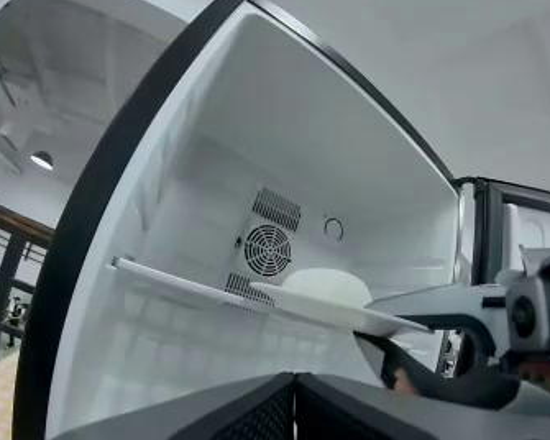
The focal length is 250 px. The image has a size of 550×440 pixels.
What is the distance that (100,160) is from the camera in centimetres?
12.1

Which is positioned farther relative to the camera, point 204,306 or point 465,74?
point 465,74

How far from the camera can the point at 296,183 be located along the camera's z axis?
42.4cm

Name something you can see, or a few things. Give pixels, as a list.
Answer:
- plate (324, 304)

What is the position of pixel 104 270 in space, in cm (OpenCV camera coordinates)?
(-9.7, 2.6, 12.3)

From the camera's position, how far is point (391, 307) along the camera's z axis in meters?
0.15

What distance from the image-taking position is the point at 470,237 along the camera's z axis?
0.976 feet

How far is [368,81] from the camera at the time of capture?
248mm

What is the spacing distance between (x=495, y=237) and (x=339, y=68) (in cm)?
27.9

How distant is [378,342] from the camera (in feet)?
0.50

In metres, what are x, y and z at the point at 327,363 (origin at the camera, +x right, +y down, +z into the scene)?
(0.091, 0.250, 0.381)

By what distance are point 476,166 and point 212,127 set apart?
3631mm

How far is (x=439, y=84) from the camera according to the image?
2248mm

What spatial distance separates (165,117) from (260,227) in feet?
0.84

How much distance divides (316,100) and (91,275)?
26.0 centimetres

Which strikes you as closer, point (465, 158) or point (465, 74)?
point (465, 74)

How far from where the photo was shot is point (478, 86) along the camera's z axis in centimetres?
209.8

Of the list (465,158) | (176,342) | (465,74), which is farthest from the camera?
(465,158)
